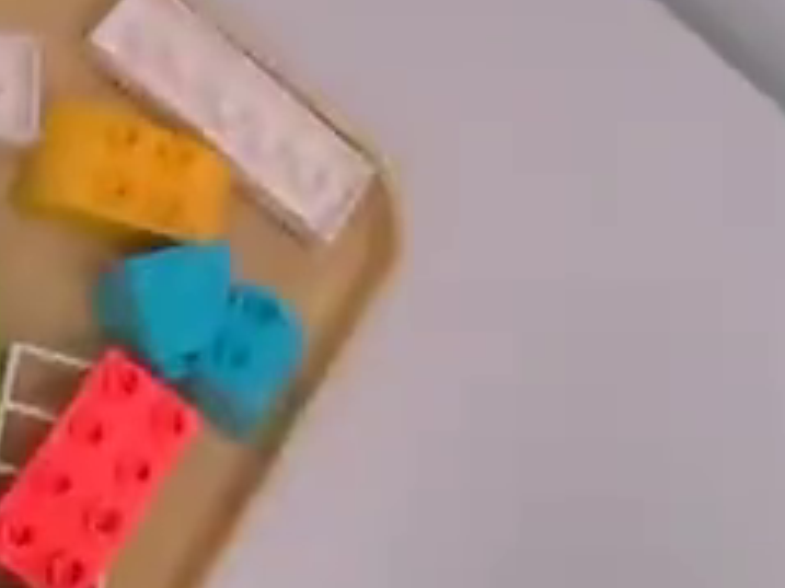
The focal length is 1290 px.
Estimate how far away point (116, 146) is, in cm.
36.9
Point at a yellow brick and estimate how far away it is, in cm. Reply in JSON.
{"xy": [106, 162], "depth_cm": 36.8}
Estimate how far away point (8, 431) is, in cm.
34.4
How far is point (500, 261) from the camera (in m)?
0.439
